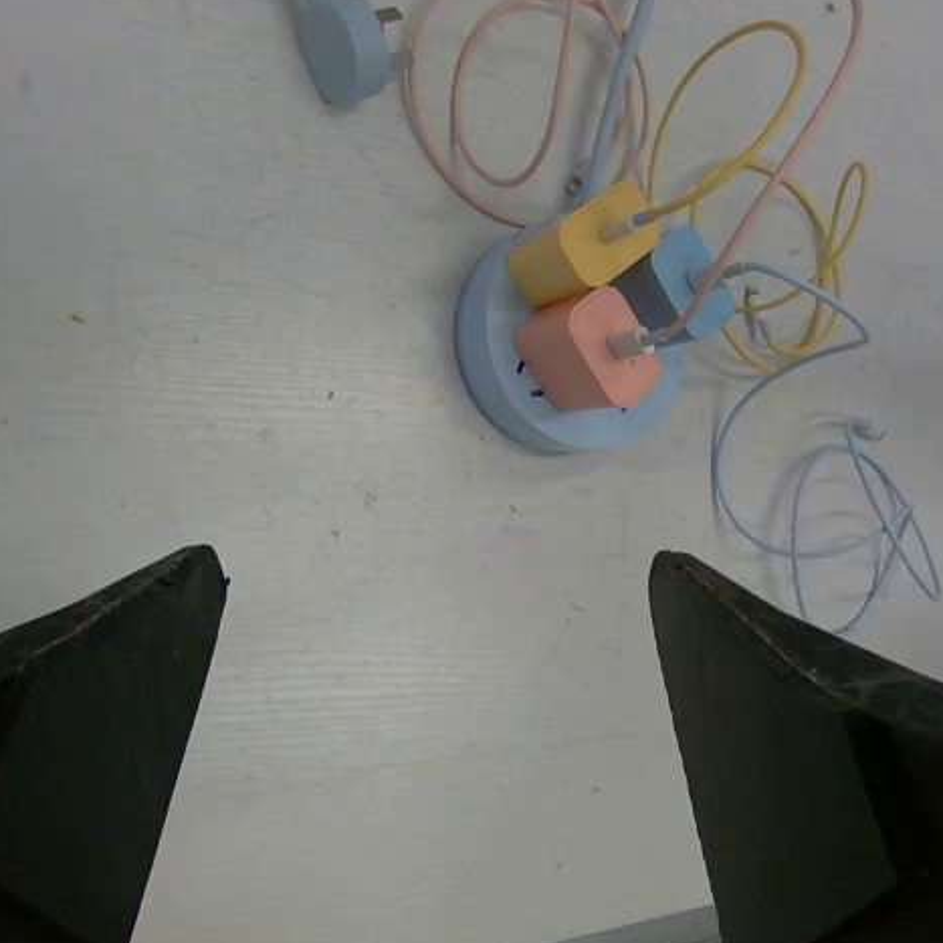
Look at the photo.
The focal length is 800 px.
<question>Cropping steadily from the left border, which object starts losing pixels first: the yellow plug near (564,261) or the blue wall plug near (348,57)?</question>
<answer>the blue wall plug</answer>
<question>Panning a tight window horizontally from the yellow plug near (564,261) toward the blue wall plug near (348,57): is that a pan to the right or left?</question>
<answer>left</answer>
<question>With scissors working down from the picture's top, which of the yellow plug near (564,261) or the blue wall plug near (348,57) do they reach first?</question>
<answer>the blue wall plug</answer>
